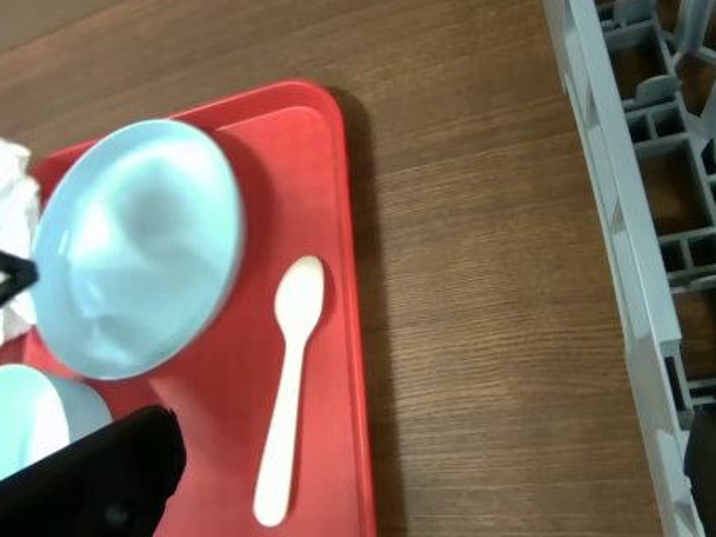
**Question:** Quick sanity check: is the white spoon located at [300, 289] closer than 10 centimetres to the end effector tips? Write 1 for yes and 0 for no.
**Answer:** 0

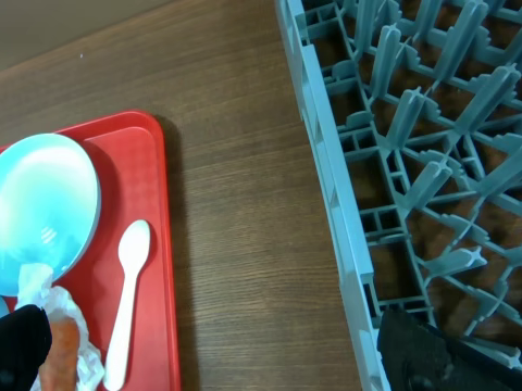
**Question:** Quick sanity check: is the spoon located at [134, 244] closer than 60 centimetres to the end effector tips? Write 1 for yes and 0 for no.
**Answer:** 1

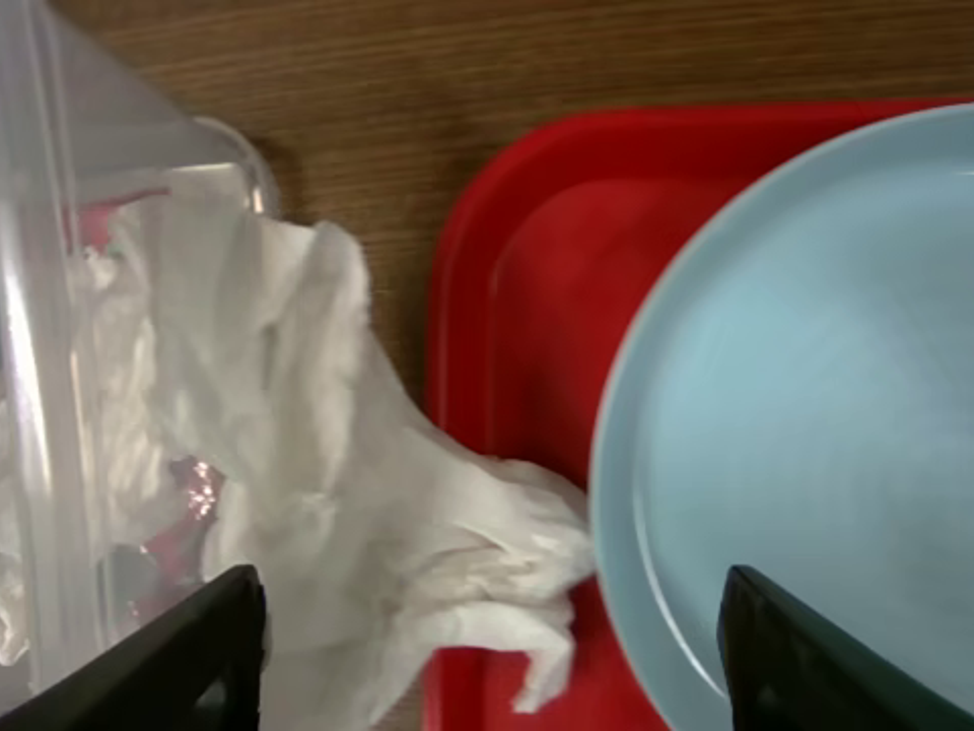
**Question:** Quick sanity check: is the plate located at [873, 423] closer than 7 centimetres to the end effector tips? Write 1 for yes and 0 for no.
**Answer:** 0

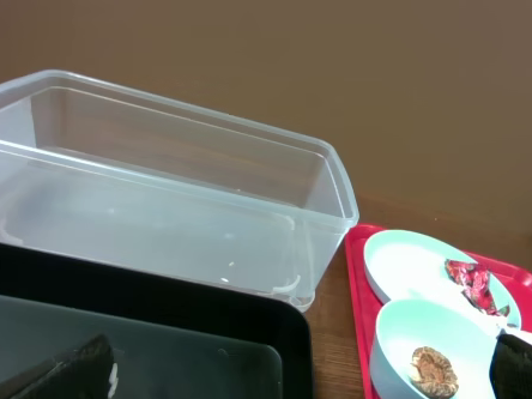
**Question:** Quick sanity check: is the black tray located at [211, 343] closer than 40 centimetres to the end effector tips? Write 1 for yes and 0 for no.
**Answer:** 1

